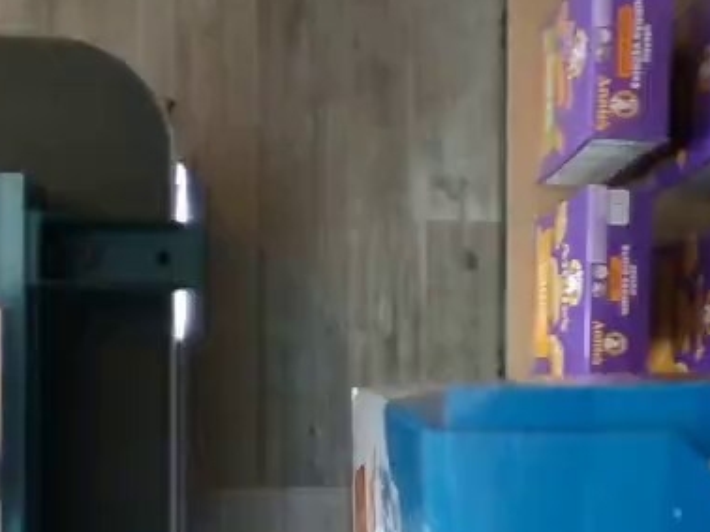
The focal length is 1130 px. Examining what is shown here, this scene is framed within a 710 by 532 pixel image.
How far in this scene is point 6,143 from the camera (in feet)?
2.327

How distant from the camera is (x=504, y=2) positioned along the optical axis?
104.9cm

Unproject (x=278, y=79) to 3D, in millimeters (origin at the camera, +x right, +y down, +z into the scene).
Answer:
(-69, -171, 1071)

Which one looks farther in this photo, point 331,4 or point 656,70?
point 331,4

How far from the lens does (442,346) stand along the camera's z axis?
1.050 meters

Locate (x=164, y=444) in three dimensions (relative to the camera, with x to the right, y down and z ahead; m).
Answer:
(-0.117, 0.110, 0.704)

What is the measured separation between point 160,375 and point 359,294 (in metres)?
0.367

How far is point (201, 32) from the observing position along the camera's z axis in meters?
1.072

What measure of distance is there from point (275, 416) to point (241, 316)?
0.316ft

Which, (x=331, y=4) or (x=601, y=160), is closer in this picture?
(x=601, y=160)

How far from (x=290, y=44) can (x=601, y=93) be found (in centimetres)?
36.8

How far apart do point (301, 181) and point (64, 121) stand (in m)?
0.371

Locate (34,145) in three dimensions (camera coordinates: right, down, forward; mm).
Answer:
(-192, -71, 710)

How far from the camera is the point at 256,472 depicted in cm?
103.1

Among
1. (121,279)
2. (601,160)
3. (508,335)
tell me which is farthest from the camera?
(508,335)

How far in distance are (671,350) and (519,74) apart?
0.283 m

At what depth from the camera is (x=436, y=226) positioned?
1063 mm

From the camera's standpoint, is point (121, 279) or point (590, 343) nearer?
point (121, 279)

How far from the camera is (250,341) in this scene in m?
1.044

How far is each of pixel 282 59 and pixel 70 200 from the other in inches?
16.12

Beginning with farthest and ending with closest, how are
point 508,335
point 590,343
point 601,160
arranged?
point 508,335, point 601,160, point 590,343

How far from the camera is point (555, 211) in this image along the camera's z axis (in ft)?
2.990

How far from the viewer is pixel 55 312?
0.709 metres
